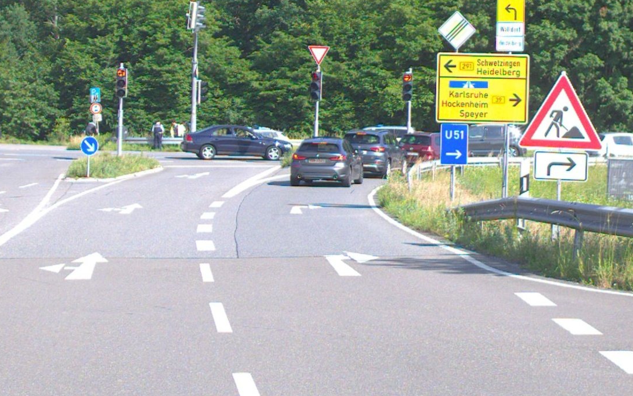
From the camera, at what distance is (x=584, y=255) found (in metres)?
23.0

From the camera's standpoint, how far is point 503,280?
2228 centimetres

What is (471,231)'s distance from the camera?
30.0 metres

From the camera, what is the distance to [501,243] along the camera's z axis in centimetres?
2740

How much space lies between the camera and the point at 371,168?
59.1m

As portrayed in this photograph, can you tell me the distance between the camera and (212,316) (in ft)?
58.3

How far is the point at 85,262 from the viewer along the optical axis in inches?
984

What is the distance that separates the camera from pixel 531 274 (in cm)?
2280

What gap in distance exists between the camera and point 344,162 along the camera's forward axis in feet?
192

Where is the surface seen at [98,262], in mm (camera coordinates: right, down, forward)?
(-2726, 799, 24902)
